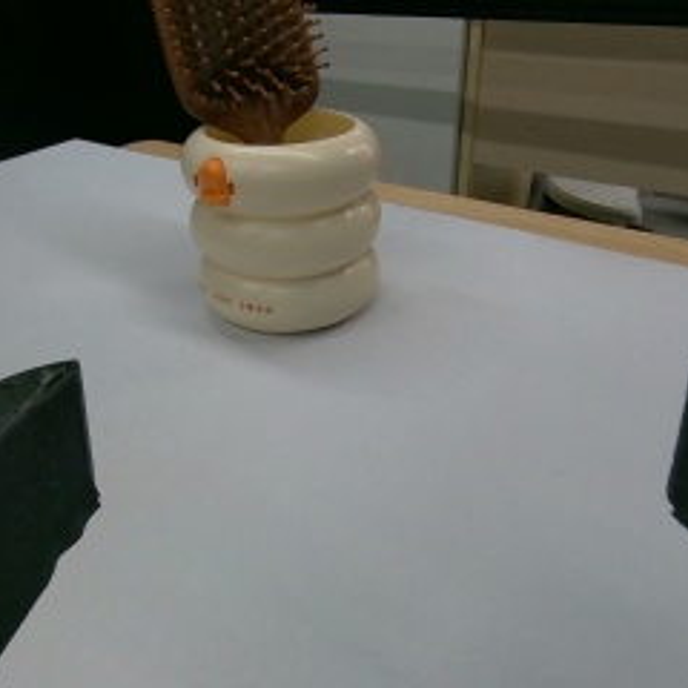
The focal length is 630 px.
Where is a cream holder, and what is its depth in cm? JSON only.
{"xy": [285, 222], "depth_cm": 30.0}
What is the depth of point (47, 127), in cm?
114.4
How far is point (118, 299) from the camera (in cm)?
37.3
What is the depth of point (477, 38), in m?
1.39
